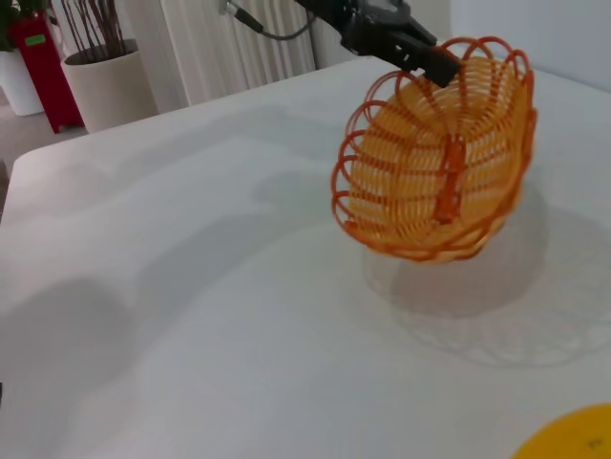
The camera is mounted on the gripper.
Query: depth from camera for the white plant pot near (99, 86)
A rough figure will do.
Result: around 2077 millimeters
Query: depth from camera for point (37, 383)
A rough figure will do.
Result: around 355 millimeters
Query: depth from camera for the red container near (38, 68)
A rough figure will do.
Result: around 2654 millimeters
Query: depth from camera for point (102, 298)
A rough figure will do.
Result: around 421 millimeters
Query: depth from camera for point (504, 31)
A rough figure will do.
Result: around 713 millimeters
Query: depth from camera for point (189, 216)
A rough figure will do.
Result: around 506 millimeters
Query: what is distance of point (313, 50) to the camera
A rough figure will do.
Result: around 1810 millimeters
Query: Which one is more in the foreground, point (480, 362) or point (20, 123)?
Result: point (480, 362)
